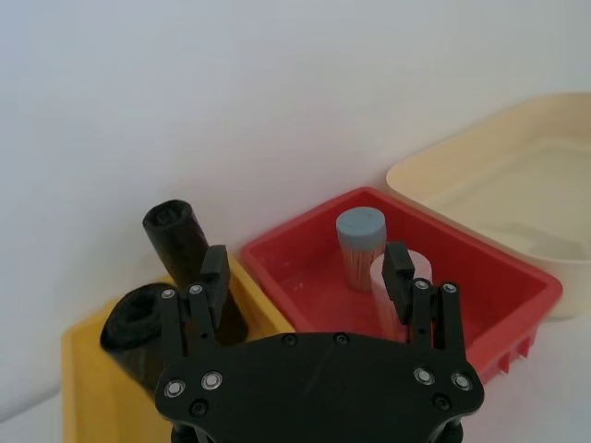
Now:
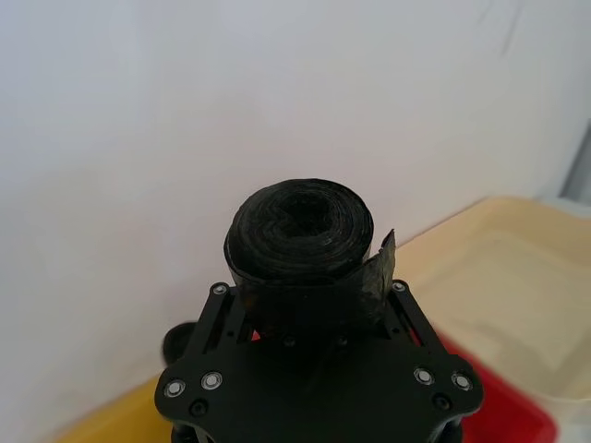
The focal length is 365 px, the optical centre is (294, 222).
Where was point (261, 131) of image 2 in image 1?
[218, 26]
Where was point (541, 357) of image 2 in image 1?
[582, 251]
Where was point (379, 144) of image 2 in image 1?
[358, 38]
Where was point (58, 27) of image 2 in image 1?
out of view
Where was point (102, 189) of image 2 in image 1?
[81, 85]
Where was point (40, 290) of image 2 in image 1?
[52, 180]
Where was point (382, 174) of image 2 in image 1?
[371, 73]
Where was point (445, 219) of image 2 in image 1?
[470, 127]
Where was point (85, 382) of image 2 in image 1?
[108, 272]
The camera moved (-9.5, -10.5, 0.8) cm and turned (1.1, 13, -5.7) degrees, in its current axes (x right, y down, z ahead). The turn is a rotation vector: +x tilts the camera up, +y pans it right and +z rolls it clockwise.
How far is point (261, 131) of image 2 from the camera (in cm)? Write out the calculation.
Match in image 1: (218, 26)
Lens distortion: small
Without the rotation = (218, 26) rotated by (-1.1, -13, 5.7) degrees = (149, 10)
Disparity in y = 10 − 131 = -121 px
Pixels from centre = 10 − 222 = -212 px
Depth = (focal length × move down − pixels from centre × move ahead) / disparity = (365 × (-10.5) − (-212) × 0.8) / (-121) = (-3832.5 − (-169.6)) / (-121) = -3662.9 / (-121) = 30.3 cm
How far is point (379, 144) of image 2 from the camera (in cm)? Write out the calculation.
Match in image 1: (358, 38)
Lens distortion: small
Without the rotation = (358, 38) rotated by (-1.1, -13, 5.7) degrees = (292, 53)
Disparity in y = 53 − 144 = -91 px
Pixels from centre = 53 − 222 = -169 px
Depth = (focal length × move down − pixels from centre × move ahead) / disparity = (365 × (-10.5) − (-169) × 0.8) / (-91) = (-3832.5 − (-135.2)) / (-91) = -3697.3 / (-91) = 40.6 cm
